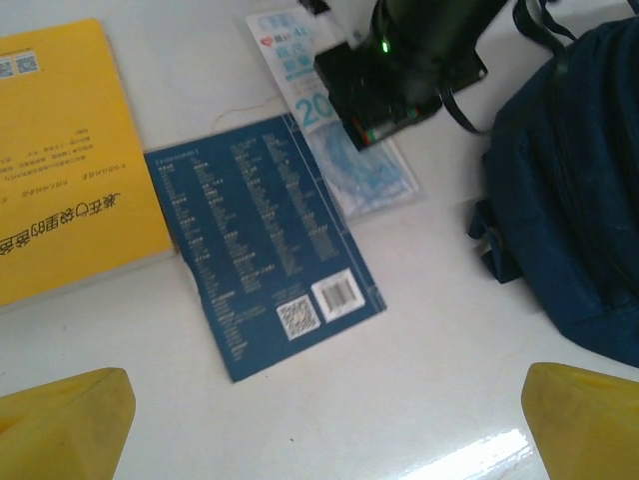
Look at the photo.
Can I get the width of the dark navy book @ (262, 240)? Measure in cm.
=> Approximately 12.5 cm.
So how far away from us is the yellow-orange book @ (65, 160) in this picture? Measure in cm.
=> 29.3 cm from the camera.
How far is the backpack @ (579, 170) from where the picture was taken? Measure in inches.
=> Depth: 11.1 in.
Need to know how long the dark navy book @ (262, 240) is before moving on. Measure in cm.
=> I'd say 18.6 cm.
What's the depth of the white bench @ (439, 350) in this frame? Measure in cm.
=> Maybe 30.8 cm.
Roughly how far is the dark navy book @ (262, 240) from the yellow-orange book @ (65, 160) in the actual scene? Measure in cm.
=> 15.9 cm
